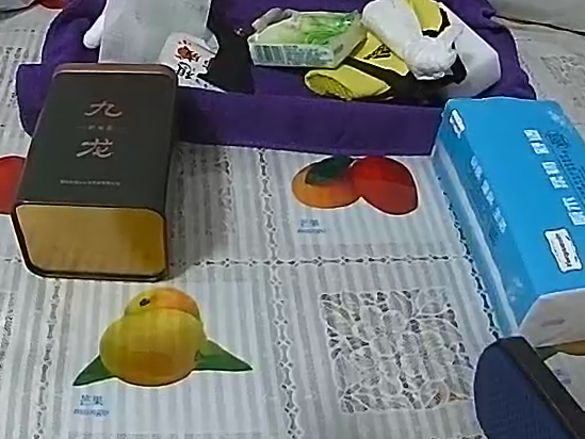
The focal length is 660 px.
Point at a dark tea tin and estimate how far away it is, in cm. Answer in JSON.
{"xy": [100, 187], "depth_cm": 32.8}
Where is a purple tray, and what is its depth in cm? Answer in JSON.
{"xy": [303, 123], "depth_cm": 42.9}
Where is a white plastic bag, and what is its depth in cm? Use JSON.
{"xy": [147, 7], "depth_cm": 47.8}
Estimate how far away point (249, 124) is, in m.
0.433
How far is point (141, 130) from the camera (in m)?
0.361
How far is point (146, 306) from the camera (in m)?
0.350
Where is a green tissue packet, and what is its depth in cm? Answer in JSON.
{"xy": [308, 39], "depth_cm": 46.2}
